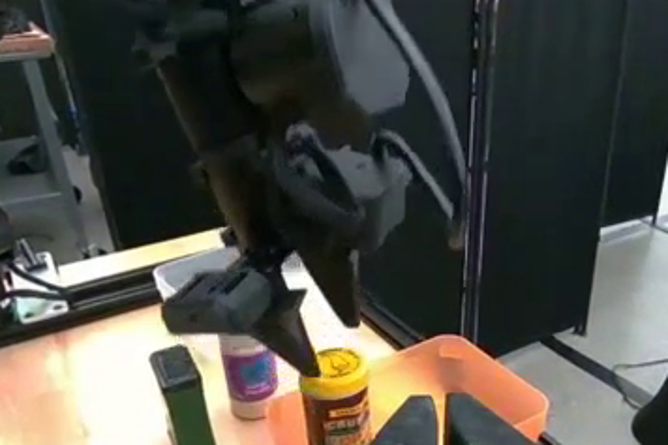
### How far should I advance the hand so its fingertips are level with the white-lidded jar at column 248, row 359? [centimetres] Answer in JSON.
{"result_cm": 36.8}

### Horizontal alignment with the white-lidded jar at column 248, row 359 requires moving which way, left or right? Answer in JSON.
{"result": "left"}

